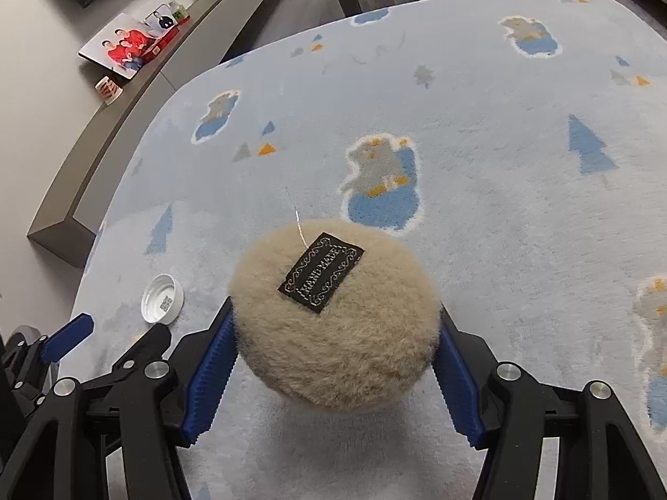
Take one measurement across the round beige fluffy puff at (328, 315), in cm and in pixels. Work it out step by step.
Physical size ≈ 6.5 cm
Edges: (236, 330), (439, 299)
Apparent size = √((439 - 236)² + (330 - 299)²) = 205 px
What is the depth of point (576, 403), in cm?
6.1
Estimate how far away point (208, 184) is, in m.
0.287
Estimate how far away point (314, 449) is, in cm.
14.4
